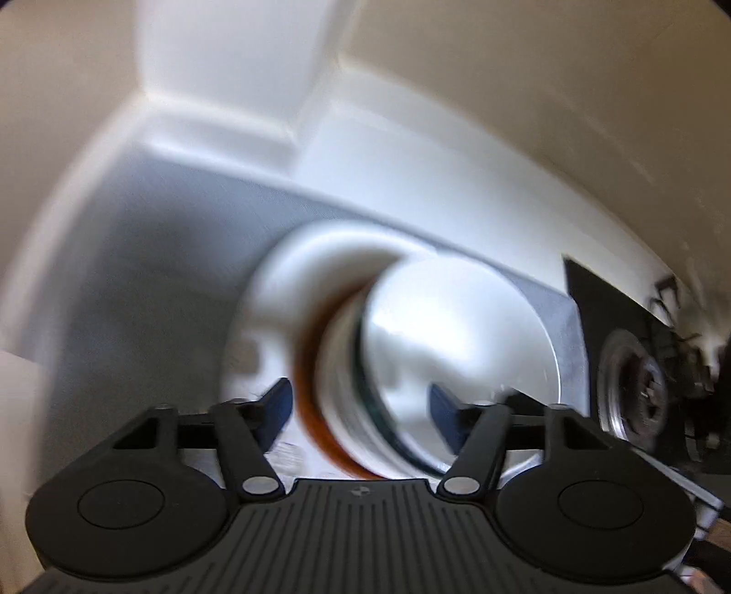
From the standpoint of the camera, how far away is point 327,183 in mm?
306

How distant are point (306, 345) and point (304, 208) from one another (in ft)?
0.394

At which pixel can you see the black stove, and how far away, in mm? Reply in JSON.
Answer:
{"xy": [639, 383], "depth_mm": 327}

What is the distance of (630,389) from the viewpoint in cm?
33.3

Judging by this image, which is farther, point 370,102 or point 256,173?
point 370,102

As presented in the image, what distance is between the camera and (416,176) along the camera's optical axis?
349mm

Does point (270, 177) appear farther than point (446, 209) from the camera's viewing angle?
No

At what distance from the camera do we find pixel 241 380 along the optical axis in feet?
0.629

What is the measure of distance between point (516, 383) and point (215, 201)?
250 mm

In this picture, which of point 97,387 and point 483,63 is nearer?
point 97,387

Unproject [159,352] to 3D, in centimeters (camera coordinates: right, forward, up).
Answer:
(-13.8, 20.5, -3.1)

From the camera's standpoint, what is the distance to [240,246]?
24.8 centimetres

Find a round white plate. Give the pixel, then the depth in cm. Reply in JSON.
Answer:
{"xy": [274, 315], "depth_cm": 21.5}

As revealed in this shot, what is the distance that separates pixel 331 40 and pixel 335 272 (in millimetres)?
188

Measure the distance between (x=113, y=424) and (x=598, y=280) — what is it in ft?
1.917

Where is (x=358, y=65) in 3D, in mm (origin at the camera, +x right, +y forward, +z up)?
(-2, 309, 265)

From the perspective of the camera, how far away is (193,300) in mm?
225

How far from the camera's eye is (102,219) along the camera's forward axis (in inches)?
8.15

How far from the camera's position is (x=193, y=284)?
228mm
